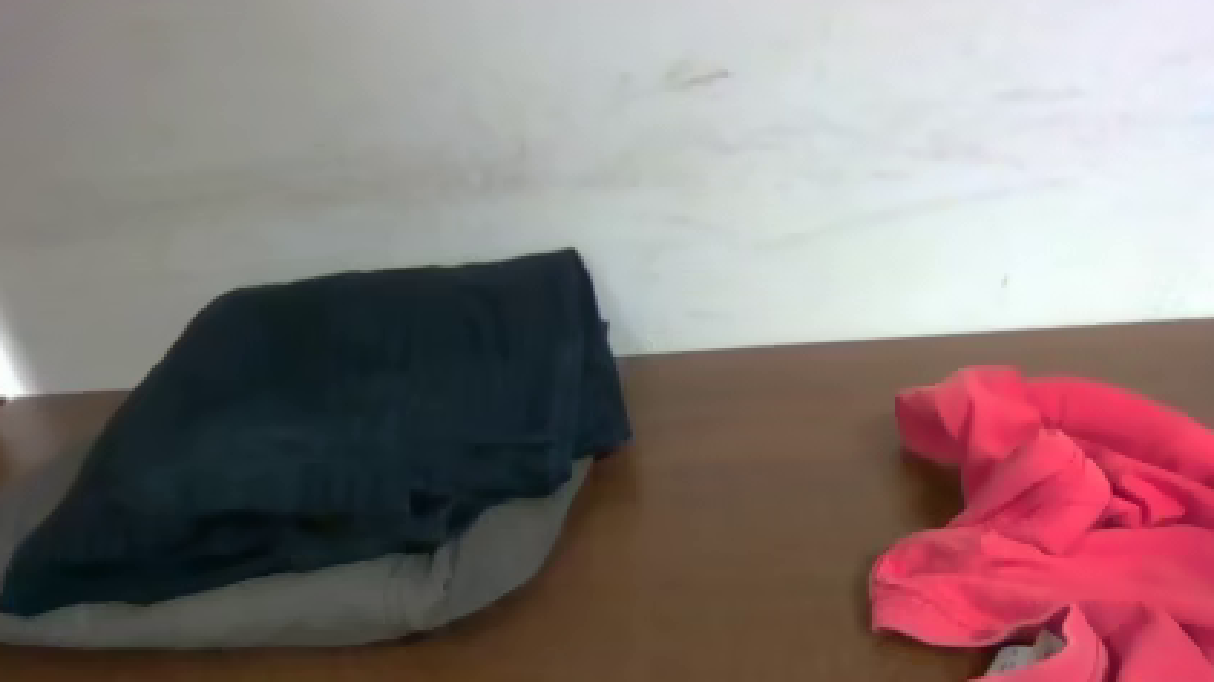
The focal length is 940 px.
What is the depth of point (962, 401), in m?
0.436
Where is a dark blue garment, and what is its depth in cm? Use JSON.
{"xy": [358, 404], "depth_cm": 46.8}
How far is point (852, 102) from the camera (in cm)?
54.7
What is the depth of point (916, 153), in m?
0.559
